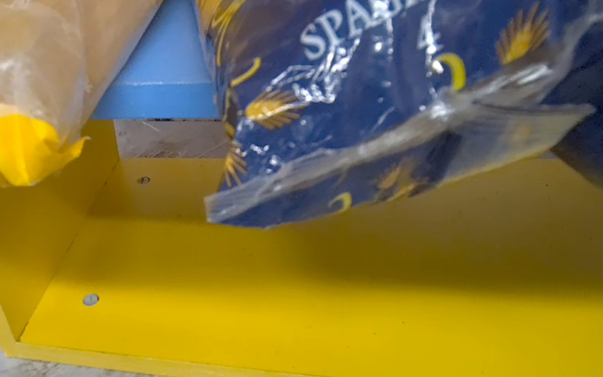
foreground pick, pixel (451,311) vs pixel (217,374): Pixel (217,374).
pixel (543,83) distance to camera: 9.2 cm.
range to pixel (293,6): 9.8 cm.
